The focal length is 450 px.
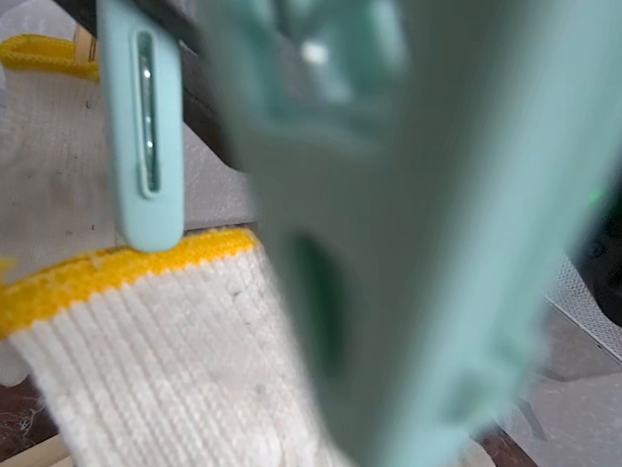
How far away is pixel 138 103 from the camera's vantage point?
0.280 feet

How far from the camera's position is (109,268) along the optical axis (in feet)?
0.289

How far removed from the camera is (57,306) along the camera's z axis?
3.24 inches

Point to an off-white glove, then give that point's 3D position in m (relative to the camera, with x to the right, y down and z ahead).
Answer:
(176,398), at (-0.026, 0.030, 0.082)

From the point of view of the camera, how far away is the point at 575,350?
0.722 metres

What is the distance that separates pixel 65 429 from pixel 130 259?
0.033 metres

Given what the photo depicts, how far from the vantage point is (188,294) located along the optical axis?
92mm

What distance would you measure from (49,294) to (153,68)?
0.045m

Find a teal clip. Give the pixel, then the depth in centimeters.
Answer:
(144, 137), 8.8 centimeters

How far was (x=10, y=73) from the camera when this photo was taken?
0.479 ft

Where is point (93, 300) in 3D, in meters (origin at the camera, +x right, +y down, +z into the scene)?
(-0.043, 0.012, 0.084)

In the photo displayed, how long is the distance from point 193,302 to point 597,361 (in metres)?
0.775

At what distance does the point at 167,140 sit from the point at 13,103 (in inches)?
3.52

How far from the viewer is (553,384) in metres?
0.741

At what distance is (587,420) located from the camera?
71.4 cm

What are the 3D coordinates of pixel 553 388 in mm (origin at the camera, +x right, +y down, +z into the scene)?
(377, 233, 742)
